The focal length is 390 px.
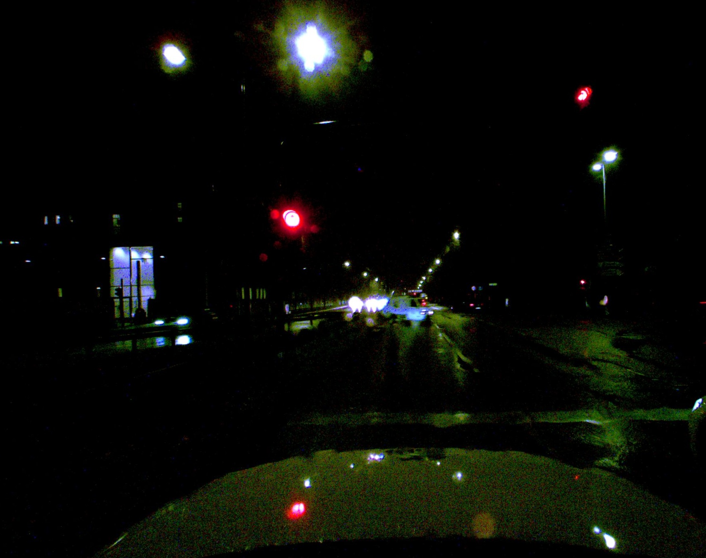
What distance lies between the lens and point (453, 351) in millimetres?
11070

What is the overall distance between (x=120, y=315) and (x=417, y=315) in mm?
20689

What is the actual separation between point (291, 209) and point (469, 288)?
149ft

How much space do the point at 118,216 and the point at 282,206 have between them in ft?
147

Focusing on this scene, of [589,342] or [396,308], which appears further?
[396,308]

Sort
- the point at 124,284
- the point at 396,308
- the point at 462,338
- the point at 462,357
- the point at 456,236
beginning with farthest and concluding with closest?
the point at 456,236 > the point at 124,284 > the point at 396,308 > the point at 462,338 > the point at 462,357

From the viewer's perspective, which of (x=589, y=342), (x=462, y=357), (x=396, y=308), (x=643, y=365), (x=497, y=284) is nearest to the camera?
(x=643, y=365)

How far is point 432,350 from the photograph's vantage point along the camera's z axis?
11596 millimetres

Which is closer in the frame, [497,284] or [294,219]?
[294,219]

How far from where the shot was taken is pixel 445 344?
12.6 meters

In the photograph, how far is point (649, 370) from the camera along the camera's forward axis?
714cm

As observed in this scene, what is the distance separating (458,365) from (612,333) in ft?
32.2

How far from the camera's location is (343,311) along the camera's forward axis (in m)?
19.4

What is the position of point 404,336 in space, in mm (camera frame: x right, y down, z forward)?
(3130, 3379, 23067)

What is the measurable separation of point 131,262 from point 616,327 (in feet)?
103

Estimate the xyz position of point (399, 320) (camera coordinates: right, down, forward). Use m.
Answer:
(2.95, 2.51, 23.91)

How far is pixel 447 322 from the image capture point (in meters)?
23.5

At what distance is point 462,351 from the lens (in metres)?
11.1

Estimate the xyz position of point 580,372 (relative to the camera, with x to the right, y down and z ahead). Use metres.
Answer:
(4.61, 1.86, 7.33)

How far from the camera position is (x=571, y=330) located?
51.4 ft

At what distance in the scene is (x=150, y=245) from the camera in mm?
46351

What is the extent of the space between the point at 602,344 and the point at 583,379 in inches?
226

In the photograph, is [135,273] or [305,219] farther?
[135,273]
